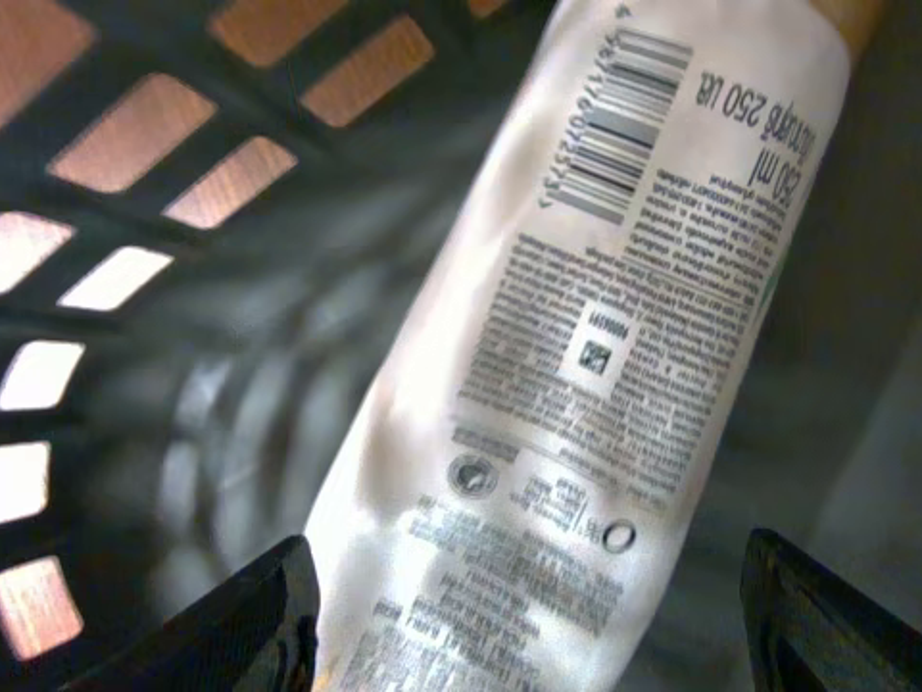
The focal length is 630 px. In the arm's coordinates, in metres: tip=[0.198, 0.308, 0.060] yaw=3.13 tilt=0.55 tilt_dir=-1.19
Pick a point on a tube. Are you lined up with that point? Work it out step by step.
Tube: at (504, 506)
Spot straight below the gripper: (540, 554)
Error right in the image ≈ -0.006 m
Error up in the image ≈ 0.008 m
Image right, in the arm's axes = (cos(yaw), sin(yaw)) = (cos(3.13), sin(3.13)) = (-1.000, 0.012)
Image up, in the arm's axes = (-sin(yaw), cos(yaw)) = (-0.012, -1.000)
Move = error right × image right + error up × image up = -0.006 × (-1.000, 0.012) + 0.008 × (-0.012, -1.000) = (0.006, -0.008) m
Target = tip + move = (0.198, 0.308) + (0.006, -0.008) = (0.204, 0.300) m
Length of the move = √(0.006² + (-0.008)²) = 0.010 m
Lined up (within 0.02 m)? 0.010 < 0.02, so yes
